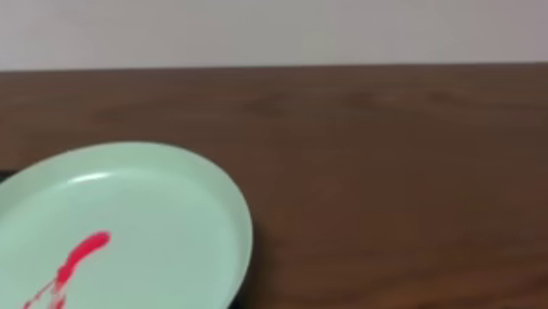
Q: how far is it the spot at pixel (37, 260) to the spot at pixel (278, 53)
Use inches. Just the number.
A: 14.0
Q: what depth is the spot at pixel (242, 125) at
Use inches. Just the number.
A: 19.7
Q: distance from camera to the spot at pixel (517, 209)? Use inches. Just the number.
A: 16.4
Q: i need the depth for the spot at pixel (37, 260)
Use inches. Just the number.
A: 12.8
Q: how far past the spot at pixel (139, 167) is the spot at pixel (278, 53), depth-wise
Use inches. Just the number.
A: 9.1
